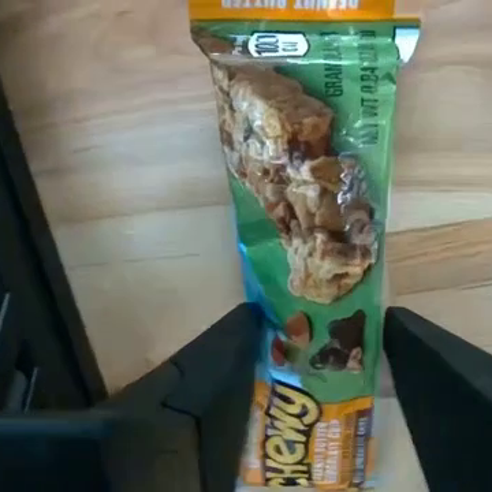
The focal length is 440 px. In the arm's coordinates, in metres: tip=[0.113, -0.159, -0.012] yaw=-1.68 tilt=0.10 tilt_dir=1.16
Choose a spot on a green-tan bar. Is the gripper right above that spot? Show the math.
Green-tan bar: at (306, 234)
Spot straight below the gripper: (331, 326)
Gap right in the picture ≈ -0.005 m
Gap up in the picture ≈ 0.028 m
Picture right, in the arm's axes = (cos(yaw), sin(yaw)) = (cos(-1.68), sin(-1.68)) = (-0.109, -0.994)
Picture up, in the arm's axes = (-sin(yaw), cos(yaw)) = (0.994, -0.109)
Move = gap right × picture right + gap up × picture up = -0.005 × (-0.109, -0.994) + 0.028 × (0.994, -0.109) = (0.028, 0.002) m
Goal = tip + move = (0.113, -0.159) + (0.028, 0.002) = (0.141, -0.157) m
Distance to move = √(0.028² + 0.002²) = 0.028 m
Lined up (within 0.02 m)? 0.028 ≥ 0.02, so no
